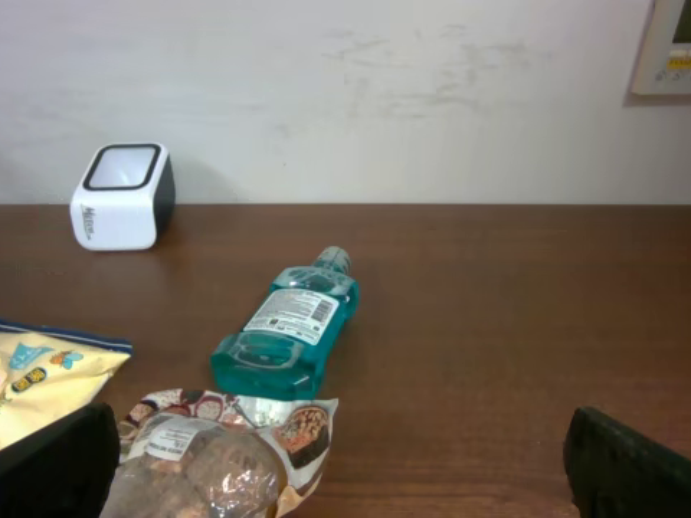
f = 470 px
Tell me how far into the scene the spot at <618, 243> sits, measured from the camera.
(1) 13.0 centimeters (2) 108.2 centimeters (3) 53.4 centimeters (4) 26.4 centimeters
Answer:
3
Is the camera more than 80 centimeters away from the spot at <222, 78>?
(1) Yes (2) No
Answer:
2
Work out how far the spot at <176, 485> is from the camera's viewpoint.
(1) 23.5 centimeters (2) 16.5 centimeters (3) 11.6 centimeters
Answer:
1
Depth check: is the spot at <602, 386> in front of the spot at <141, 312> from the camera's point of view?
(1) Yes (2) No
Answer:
1
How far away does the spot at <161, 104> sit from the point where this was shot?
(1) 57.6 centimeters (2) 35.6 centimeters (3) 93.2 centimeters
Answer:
1
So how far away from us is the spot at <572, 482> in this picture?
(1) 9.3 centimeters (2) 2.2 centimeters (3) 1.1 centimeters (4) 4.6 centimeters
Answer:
1
